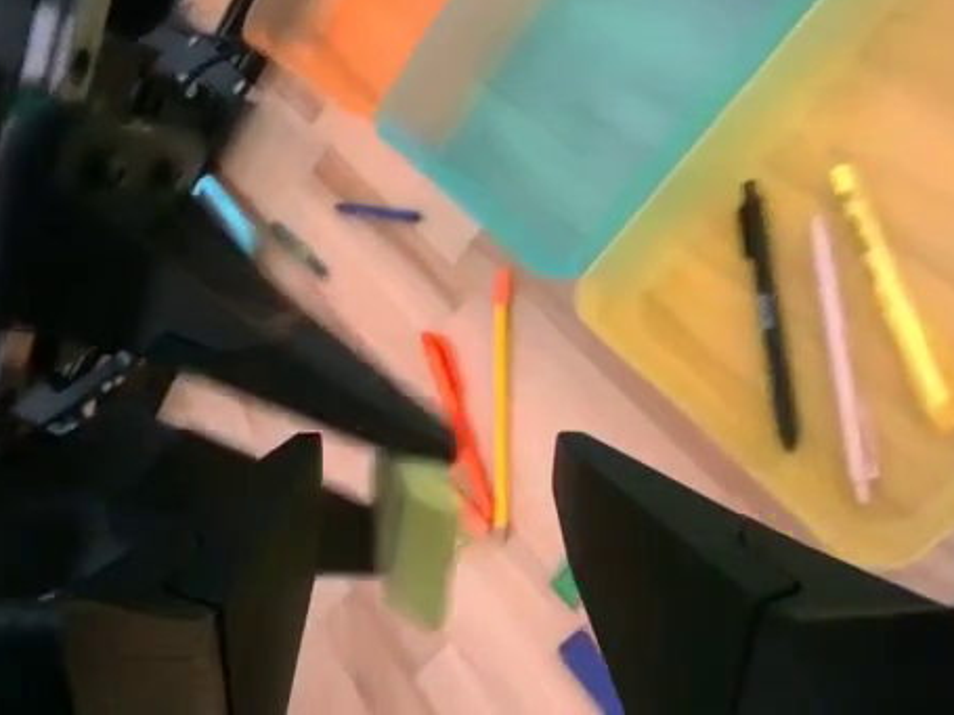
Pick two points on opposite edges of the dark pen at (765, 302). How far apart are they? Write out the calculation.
True size ≈ 14.2 cm
Opposite edges: (746, 184), (790, 448)
Apparent size = √((790 - 746)² + (448 - 184)²) = 268 px
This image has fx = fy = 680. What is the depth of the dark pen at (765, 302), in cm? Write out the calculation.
Distance = focal length · true size / apparent size = 680 · 14.2 / 268 = 36.0 cm
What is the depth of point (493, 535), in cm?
44.6
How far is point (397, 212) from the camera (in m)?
0.525
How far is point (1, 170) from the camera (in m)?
0.098
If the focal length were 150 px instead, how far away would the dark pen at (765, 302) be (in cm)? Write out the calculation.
Distance = focal length · true size / apparent size = 150 · 14.2 / 268 = 7.9 cm
